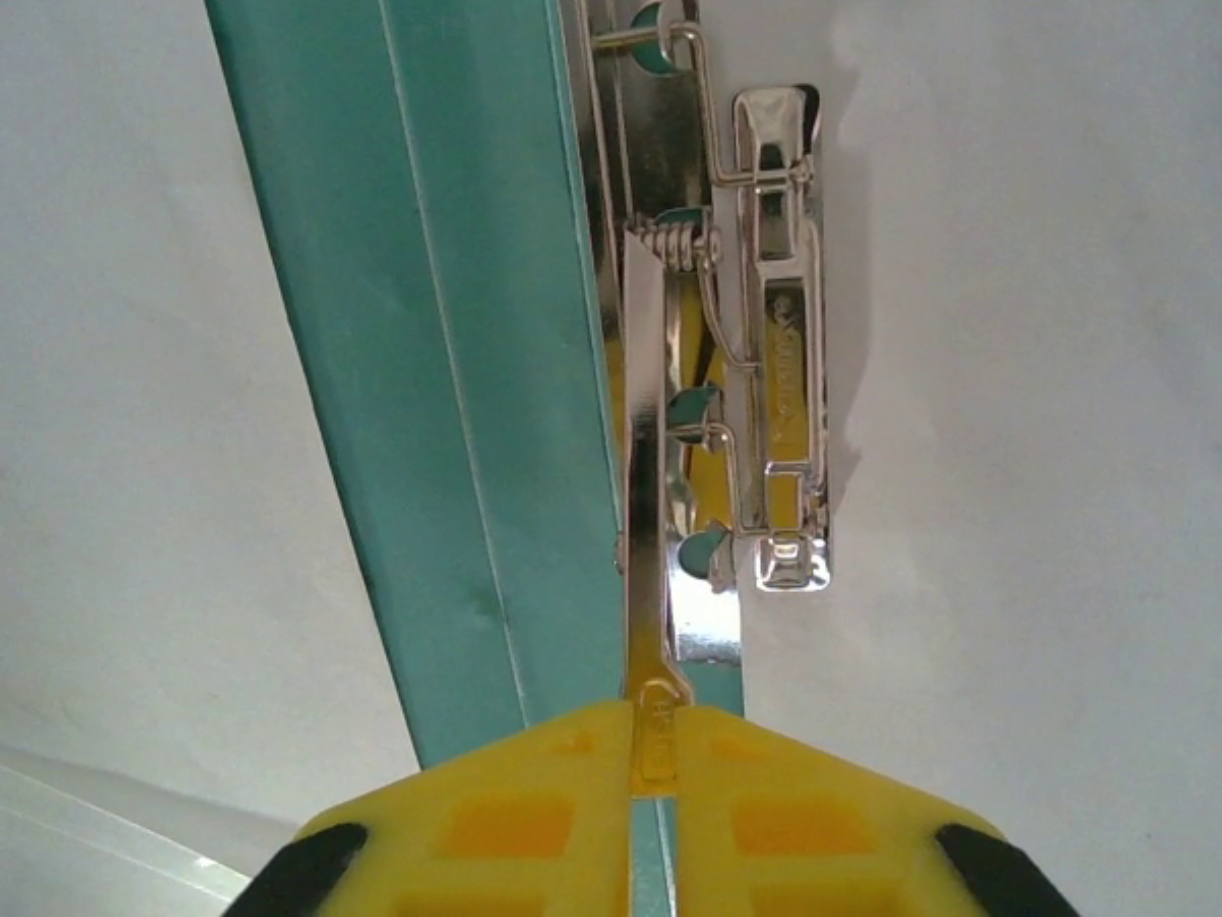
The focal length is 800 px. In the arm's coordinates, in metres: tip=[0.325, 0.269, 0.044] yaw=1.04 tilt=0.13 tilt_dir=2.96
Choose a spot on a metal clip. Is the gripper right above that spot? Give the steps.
Metal clip: at (739, 491)
Going straight down, the gripper lands at: (663, 631)
Error right in the picture ~ 0.010 m
Error up in the picture ~ 0.022 m
Picture right, in the arm's axes = (cos(yaw), sin(yaw)) = (cos(1.04), sin(1.04)) = (0.506, 0.862)
Picture up, in the arm's axes = (-sin(yaw), cos(yaw)) = (-0.862, 0.506)
Move = error right * picture right + error up * picture up = 0.010 * (0.506, 0.862) + 0.022 * (-0.862, 0.506) = (-0.014, 0.020) m
Goal = tip + move = (0.325, 0.269) + (-0.014, 0.020) = (0.311, 0.289) m
Length of the move = sqrt((-0.014)**2 + 0.020**2) = 0.024 m
Lined up (within 0.02 m)? 0.024 >= 0.02, so no
